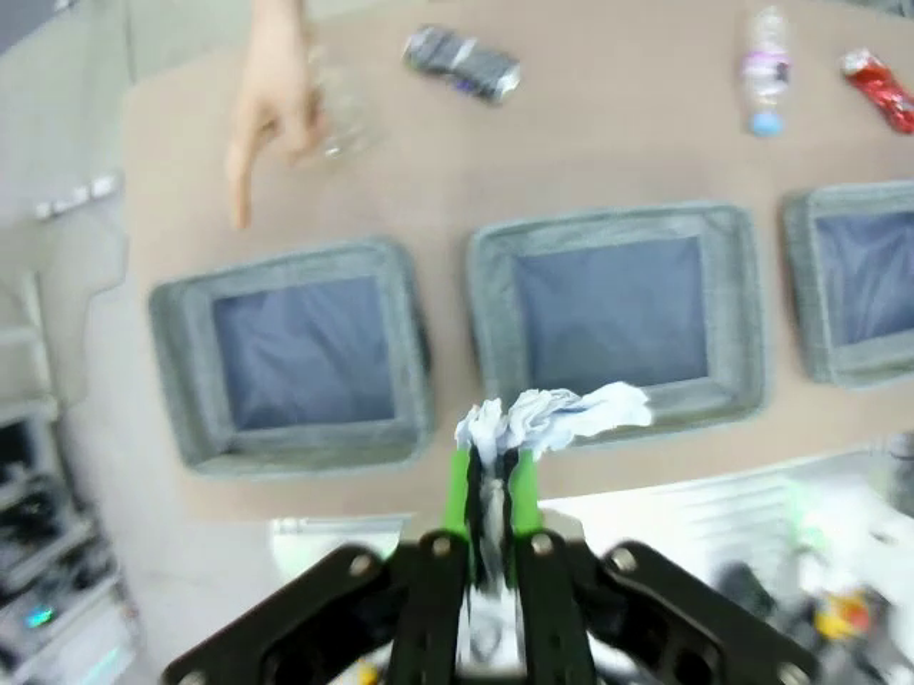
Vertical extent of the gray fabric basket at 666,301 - 0.071 m
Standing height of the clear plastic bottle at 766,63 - 0.051 m
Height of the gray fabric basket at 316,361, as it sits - 0.086 m
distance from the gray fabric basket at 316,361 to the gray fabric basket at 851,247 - 0.652 m
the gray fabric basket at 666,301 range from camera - 0.525 m
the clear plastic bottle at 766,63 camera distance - 0.435 m
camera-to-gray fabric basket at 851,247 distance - 0.491 m
